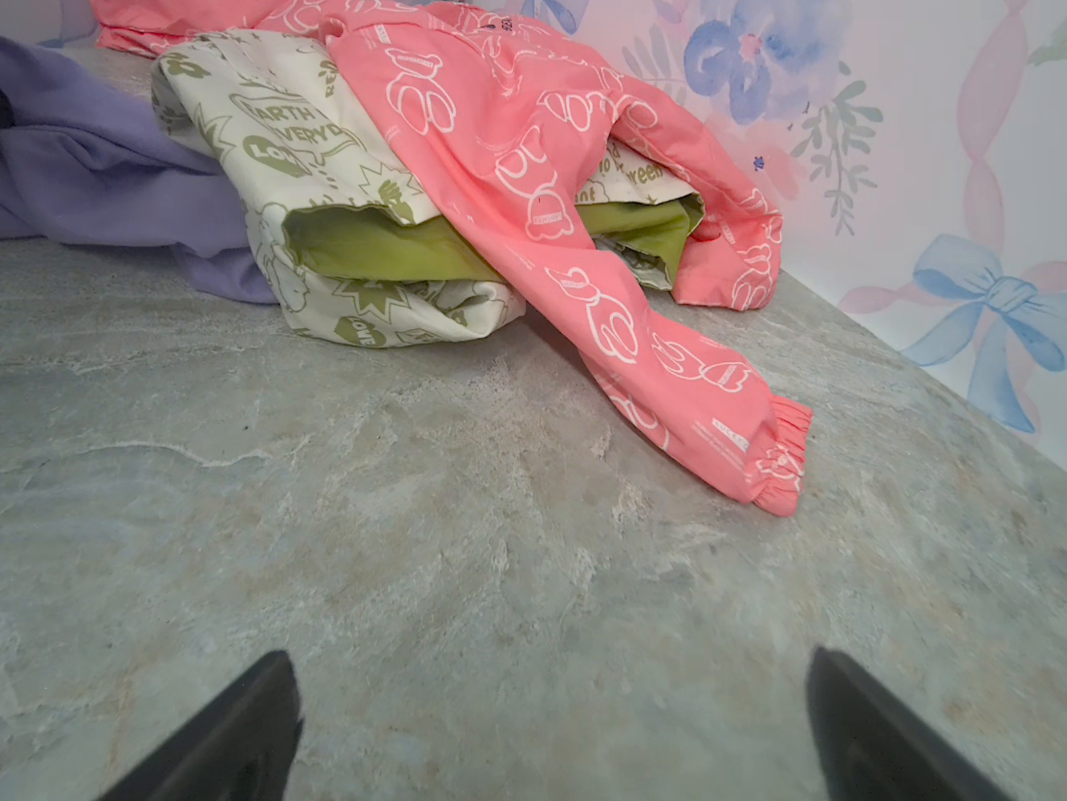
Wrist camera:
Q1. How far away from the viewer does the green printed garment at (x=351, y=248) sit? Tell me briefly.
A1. 25.2 cm, roughly.

